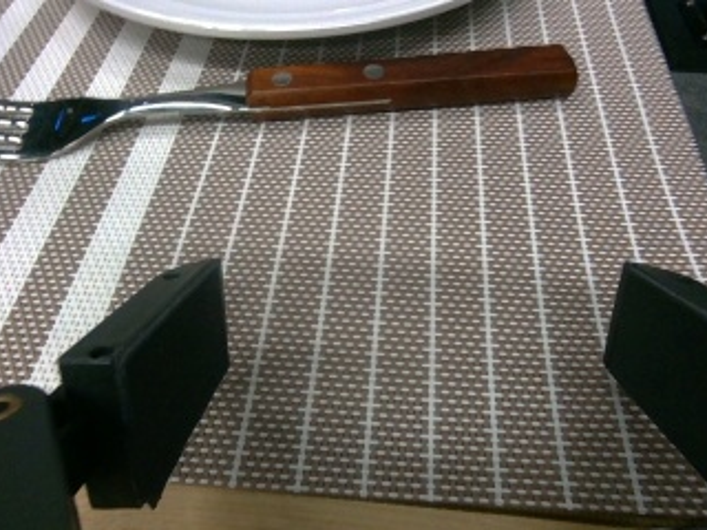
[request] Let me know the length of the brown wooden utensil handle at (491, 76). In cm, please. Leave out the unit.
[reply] 10
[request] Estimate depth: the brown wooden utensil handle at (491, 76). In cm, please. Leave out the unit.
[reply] 14
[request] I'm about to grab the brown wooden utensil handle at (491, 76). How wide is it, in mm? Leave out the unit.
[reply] 14
